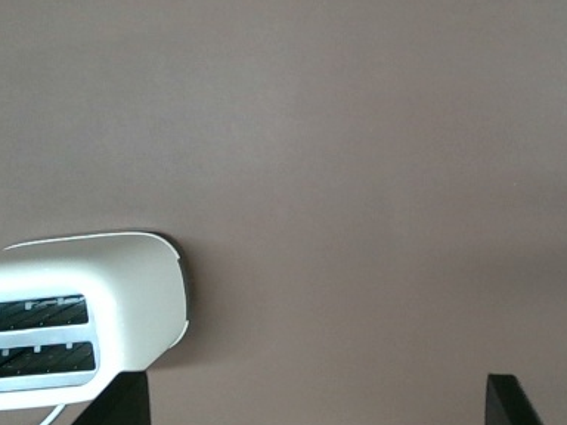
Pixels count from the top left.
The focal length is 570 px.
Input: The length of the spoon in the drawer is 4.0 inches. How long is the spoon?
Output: The spoon is 4.0 inches long.
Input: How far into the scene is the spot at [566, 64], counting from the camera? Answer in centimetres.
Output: 56.6 cm
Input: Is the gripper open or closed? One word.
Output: Open
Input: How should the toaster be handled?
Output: Unplug it and let it cool first.
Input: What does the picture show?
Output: A white two-slot toaster sits at the left on a plain brownish-grey surface, with two dark gripper fingers at the bottom edge.
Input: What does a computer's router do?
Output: A router passes data between networks, such as a home network and the internet.
